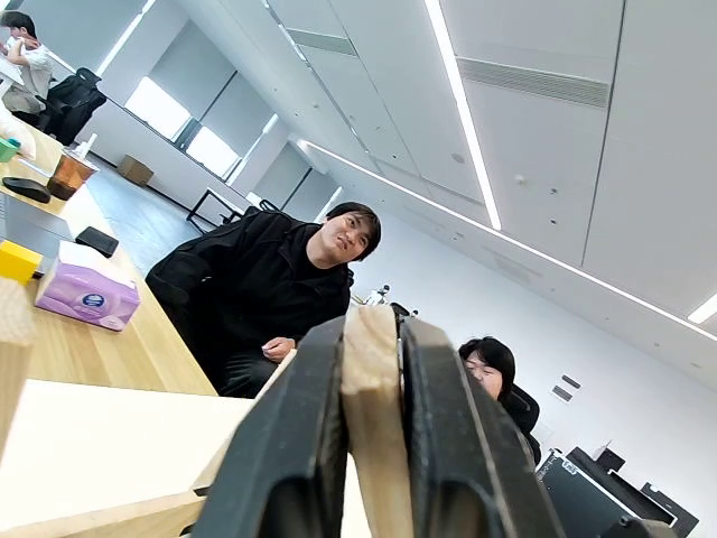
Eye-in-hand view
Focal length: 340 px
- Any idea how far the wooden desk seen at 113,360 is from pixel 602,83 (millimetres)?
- about 2417 millimetres
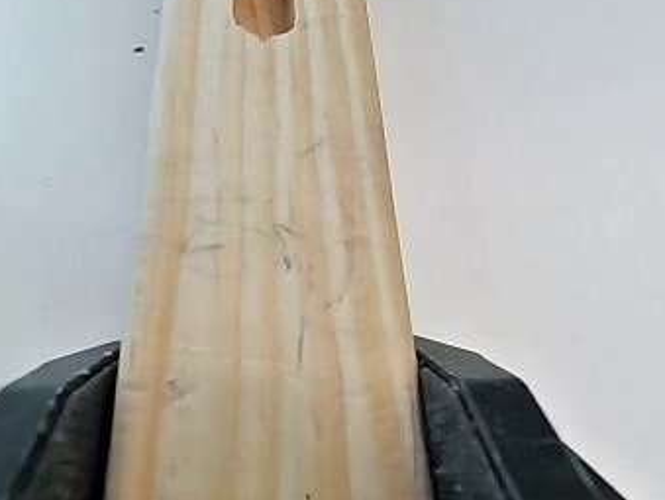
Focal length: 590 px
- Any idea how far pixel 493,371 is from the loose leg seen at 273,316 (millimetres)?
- about 30 millimetres
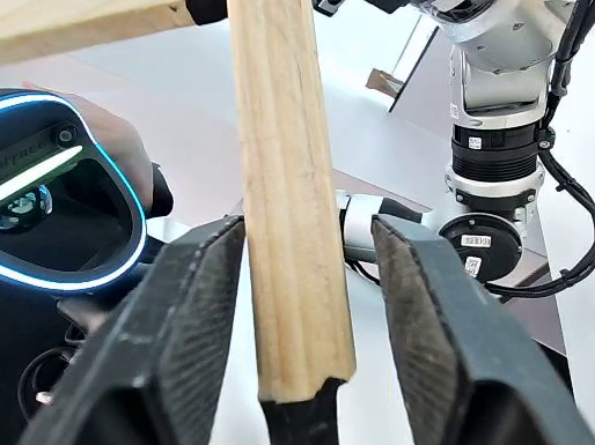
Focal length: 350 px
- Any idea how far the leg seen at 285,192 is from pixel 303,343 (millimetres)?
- about 37 millimetres
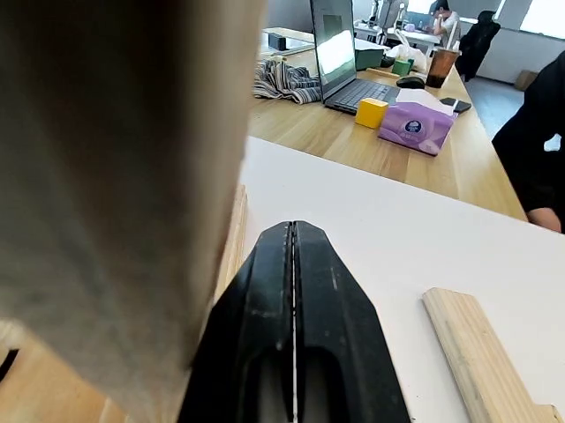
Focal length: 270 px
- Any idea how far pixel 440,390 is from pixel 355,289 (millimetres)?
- about 172 millimetres
